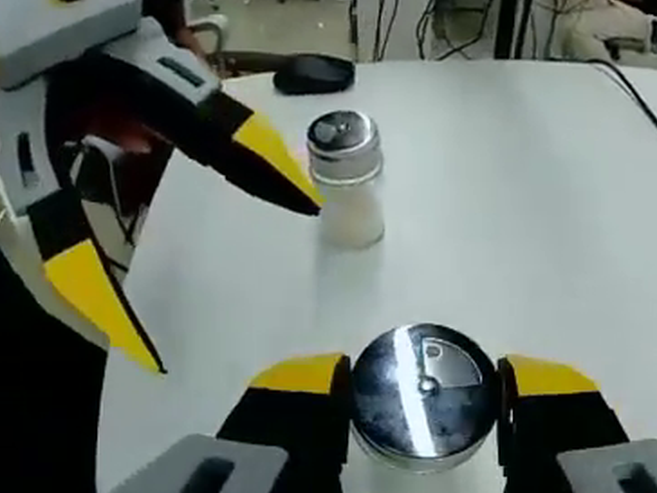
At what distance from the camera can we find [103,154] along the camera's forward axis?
614 millimetres

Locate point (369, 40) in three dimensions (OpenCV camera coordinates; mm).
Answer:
(173, -1063, 1767)

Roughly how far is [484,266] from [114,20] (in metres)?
0.265

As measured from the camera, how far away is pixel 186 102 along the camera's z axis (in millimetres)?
149

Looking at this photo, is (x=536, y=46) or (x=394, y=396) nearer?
(x=394, y=396)

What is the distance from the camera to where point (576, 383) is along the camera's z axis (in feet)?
0.260

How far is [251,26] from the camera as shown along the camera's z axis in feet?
8.963

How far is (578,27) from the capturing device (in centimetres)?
131.2

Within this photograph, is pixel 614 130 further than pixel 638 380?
Yes

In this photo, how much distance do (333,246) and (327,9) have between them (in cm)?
322.1

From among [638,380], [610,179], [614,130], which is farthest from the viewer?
[614,130]

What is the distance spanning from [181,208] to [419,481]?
0.279 m

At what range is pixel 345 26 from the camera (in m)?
2.501

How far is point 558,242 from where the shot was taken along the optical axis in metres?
0.249

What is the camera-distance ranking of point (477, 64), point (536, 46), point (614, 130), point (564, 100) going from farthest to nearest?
point (536, 46) → point (477, 64) → point (564, 100) → point (614, 130)

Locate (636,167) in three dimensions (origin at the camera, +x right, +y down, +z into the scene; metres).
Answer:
(0.305, -0.071, 0.284)

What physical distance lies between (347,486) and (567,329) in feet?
0.547

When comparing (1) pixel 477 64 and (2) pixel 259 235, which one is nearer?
(2) pixel 259 235

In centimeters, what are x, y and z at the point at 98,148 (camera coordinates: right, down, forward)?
(-44.5, -15.5, 60.7)

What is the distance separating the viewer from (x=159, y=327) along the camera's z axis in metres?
0.253

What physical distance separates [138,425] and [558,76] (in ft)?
1.929

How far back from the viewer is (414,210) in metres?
0.290

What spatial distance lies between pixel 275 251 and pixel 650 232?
0.310 m
